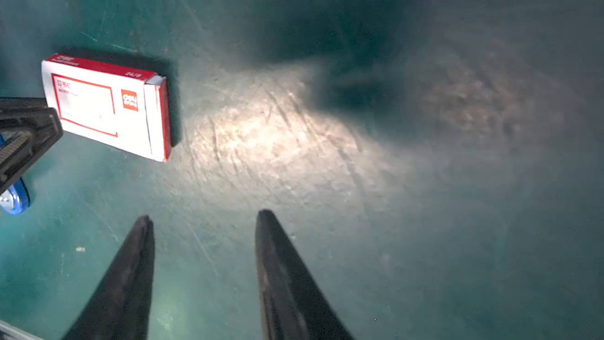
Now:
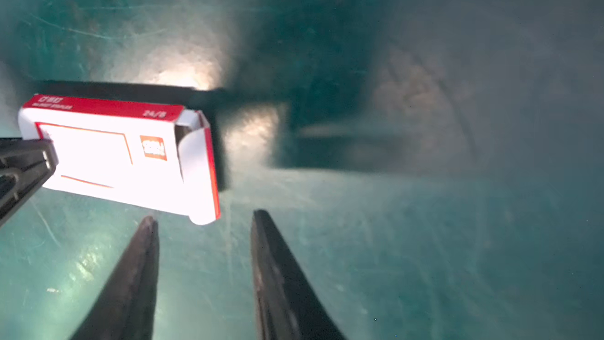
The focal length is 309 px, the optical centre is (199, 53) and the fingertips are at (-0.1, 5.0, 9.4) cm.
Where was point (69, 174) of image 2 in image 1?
[71, 119]
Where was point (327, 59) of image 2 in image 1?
out of view
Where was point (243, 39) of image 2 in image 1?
out of view
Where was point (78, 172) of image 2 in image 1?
[77, 118]
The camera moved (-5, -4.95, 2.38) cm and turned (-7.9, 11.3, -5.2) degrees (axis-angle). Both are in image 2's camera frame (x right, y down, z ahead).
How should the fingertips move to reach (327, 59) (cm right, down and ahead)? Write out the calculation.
In image 1: out of view, so can't triangulate
Depth ≈ 8.7 cm
Right of the camera = (x - centre x) * depth / focal length = (327 - 199) * 8.7 / 309 = 3.6 cm
Down from the camera = (y - centre y) * depth / focal length = (59 - 53) * 8.7 / 309 = 0.2 cm
From the fingertips = (right, down, depth) - fingertips = (3.6, 0.2, 8.7) - (-0.1, 5.0, 9.4) = (3.7, -4.8, -0.7) cm
If I closed now, would that point be between the fingertips? no
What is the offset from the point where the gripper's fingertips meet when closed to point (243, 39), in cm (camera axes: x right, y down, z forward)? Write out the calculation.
In image 1: out of view, so can't triangulate
Depth ≈ 9.3 cm
Right of the camera = (x - centre x) * depth / focal length = (243 - 199) * 9.3 / 309 = 1.3 cm
Down from the camera = (y - centre y) * depth / focal length = (39 - 53) * 9.3 / 309 = -0.4 cm
From the fingertips = (right, down, depth) - fingertips = (1.3, -0.4, 9.3) - (-0.1, 5.0, 9.4) = (1.4, -5.4, -0.1) cm
If I closed now, would that point be between the fingertips? no
